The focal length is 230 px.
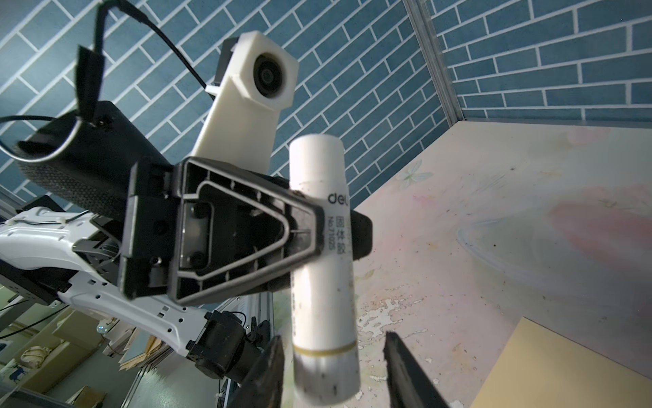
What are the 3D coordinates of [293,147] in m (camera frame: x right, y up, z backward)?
(-0.015, 0.025, -0.094)

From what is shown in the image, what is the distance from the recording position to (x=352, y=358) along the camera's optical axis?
80 mm

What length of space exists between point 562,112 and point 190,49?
0.80 meters

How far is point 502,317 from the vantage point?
0.29 metres

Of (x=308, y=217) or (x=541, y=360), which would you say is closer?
(x=308, y=217)

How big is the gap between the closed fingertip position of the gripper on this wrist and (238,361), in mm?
421

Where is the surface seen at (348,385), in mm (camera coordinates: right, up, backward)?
(6, -54, -78)

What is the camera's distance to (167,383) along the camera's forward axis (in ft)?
2.09

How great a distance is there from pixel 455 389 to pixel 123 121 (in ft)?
1.31

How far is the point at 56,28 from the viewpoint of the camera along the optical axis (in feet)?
1.47

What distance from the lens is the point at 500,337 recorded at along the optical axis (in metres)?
0.28

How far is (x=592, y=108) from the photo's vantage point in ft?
1.38

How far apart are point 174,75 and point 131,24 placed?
0.334ft

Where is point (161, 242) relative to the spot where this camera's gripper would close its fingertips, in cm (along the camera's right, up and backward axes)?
(-8.1, 3.8, -1.6)

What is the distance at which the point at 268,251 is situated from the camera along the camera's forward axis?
8.5cm

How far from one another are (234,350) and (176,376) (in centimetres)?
38.2

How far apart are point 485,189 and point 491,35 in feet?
1.05

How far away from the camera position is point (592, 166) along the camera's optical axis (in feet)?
1.16

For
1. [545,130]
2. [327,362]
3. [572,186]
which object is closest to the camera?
[327,362]

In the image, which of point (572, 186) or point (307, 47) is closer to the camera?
point (572, 186)

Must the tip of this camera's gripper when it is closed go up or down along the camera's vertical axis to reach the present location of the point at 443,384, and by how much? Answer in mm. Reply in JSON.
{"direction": "down", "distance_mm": 142}

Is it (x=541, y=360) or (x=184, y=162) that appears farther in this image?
(x=541, y=360)

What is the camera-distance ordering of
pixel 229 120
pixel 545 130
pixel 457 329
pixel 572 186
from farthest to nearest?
pixel 545 130 > pixel 572 186 > pixel 457 329 > pixel 229 120

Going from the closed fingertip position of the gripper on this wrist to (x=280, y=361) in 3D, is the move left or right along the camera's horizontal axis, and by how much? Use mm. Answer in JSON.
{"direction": "left", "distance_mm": 18}

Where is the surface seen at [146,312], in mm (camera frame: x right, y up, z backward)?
(-288, -143, -356)

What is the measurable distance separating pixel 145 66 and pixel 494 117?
852 millimetres

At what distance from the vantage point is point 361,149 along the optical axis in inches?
27.39
